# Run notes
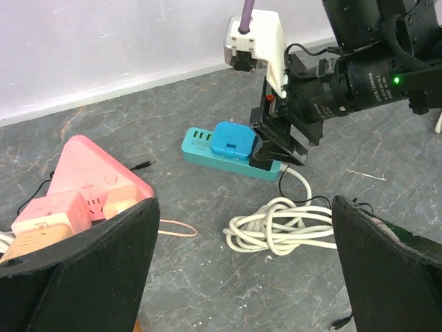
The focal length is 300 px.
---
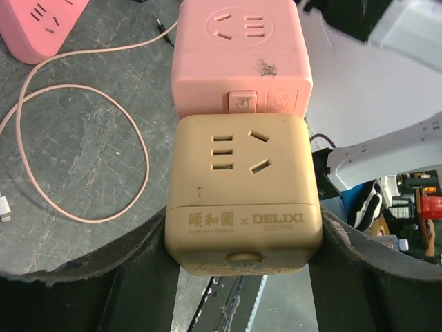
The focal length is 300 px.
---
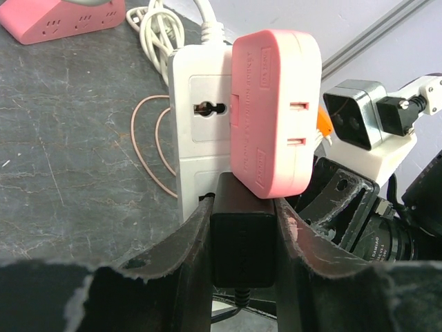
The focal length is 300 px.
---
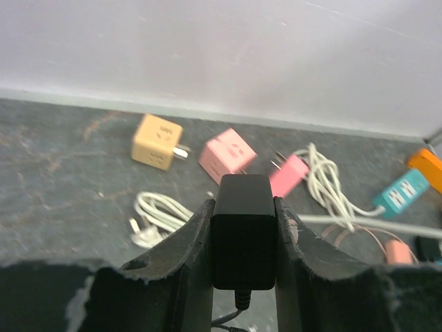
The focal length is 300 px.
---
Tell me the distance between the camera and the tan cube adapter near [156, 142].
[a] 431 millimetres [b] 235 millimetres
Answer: [a] 431 millimetres
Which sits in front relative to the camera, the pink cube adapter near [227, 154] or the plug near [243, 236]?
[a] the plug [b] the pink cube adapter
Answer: [a] the plug
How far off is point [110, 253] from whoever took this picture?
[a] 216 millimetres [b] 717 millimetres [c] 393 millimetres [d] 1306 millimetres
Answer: [c] 393 millimetres
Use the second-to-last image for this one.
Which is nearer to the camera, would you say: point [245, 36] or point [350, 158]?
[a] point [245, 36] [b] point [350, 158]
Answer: [a] point [245, 36]
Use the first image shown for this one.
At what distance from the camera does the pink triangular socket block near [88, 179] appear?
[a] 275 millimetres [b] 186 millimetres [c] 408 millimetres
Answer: [c] 408 millimetres
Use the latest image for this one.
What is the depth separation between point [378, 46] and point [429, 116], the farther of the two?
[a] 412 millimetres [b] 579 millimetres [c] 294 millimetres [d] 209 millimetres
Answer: [d] 209 millimetres
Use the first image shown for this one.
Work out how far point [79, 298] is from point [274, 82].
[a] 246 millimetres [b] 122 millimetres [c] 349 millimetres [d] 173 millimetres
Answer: [a] 246 millimetres
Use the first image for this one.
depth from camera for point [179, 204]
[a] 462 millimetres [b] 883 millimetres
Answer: [a] 462 millimetres
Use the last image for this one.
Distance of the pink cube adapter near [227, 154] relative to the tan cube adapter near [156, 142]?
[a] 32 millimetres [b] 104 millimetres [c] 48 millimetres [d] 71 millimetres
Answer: [b] 104 millimetres
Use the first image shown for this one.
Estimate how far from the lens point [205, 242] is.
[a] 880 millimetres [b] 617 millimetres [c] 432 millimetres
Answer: [c] 432 millimetres
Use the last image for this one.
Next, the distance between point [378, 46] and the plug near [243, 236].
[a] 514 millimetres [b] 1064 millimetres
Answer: [a] 514 millimetres
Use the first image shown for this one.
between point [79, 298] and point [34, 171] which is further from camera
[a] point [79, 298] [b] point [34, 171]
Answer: [b] point [34, 171]
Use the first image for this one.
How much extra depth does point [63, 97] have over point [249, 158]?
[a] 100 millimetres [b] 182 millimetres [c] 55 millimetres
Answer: [a] 100 millimetres
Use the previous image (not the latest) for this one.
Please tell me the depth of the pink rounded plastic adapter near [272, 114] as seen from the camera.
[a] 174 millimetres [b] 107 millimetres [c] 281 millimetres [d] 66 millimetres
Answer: [b] 107 millimetres
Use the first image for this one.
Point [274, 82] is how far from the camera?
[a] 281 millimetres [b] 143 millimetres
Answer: [a] 281 millimetres
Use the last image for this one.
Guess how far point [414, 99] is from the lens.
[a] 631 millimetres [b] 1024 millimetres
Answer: [a] 631 millimetres
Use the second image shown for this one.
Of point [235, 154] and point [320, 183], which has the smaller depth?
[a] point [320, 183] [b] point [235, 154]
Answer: [b] point [235, 154]
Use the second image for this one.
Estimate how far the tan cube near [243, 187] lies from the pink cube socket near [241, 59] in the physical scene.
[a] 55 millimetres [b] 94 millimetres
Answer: [a] 55 millimetres
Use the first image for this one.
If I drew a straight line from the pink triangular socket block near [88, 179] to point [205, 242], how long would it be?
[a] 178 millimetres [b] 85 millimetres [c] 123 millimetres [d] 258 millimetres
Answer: [a] 178 millimetres
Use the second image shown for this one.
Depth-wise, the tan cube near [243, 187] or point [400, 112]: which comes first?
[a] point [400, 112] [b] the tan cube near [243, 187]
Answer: [b] the tan cube near [243, 187]
